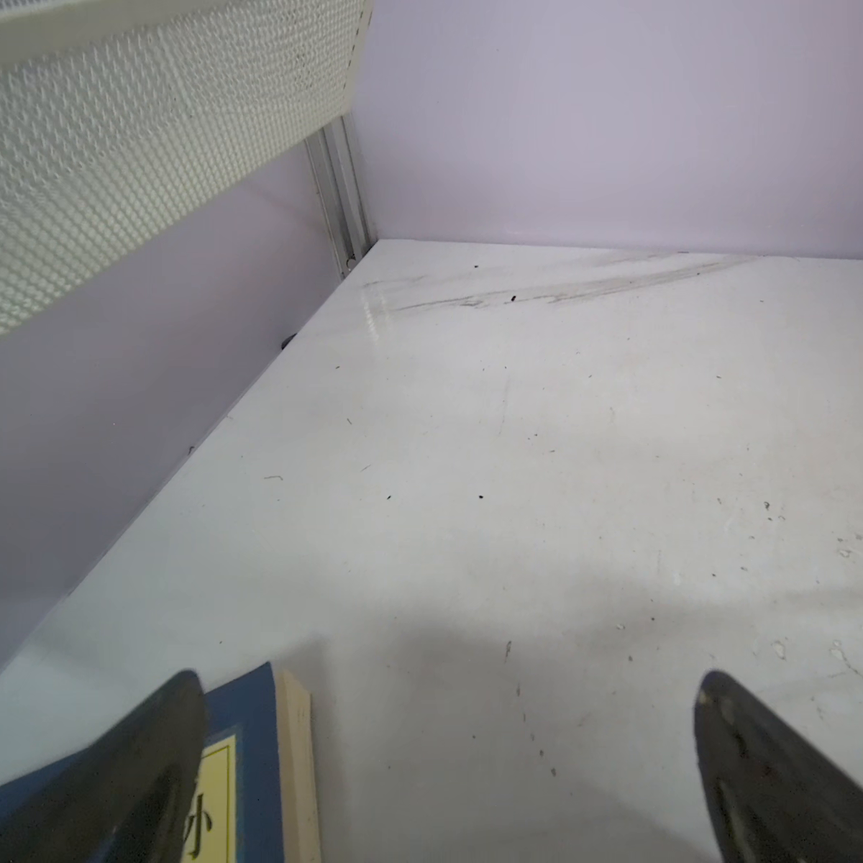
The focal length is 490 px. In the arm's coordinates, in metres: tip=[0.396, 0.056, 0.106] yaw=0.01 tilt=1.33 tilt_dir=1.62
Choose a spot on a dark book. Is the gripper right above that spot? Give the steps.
Dark book: at (254, 810)
Where the gripper would land: (487, 829)
Gap right in the picture ≈ -0.067 m
Gap up in the picture ≈ 0.003 m
Picture right, in the arm's axes = (cos(yaw), sin(yaw)) = (cos(0.01), sin(0.01)) = (1.000, 0.010)
Picture up, in the arm's axes = (-sin(yaw), cos(yaw)) = (-0.010, 1.000)
Move = gap right · picture right + gap up · picture up = -0.067 · (1.000, 0.010) + 0.003 · (-0.010, 1.000) = (-0.067, 0.002) m
New position = tip + move = (0.396, 0.056) + (-0.067, 0.002) = (0.329, 0.058) m
Length of the move = √((-0.067)² + 0.002²) = 0.067 m
Lined up (within 0.02 m)? 0.067 ≥ 0.02, so no
